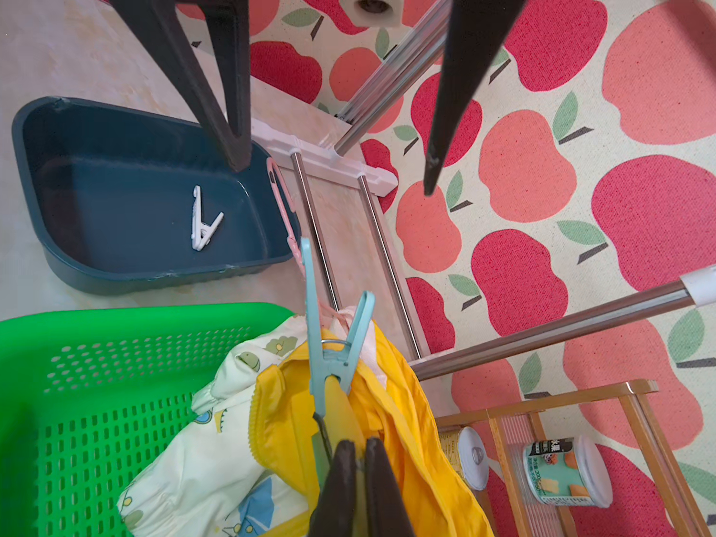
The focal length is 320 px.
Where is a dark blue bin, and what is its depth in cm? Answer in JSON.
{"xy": [113, 165], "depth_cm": 34.1}
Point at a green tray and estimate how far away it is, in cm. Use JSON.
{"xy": [40, 408], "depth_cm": 23.1}
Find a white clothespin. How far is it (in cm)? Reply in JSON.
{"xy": [202, 231], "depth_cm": 38.4}
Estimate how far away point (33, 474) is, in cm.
22.4
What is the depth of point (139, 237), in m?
0.334
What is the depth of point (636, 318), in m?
0.292
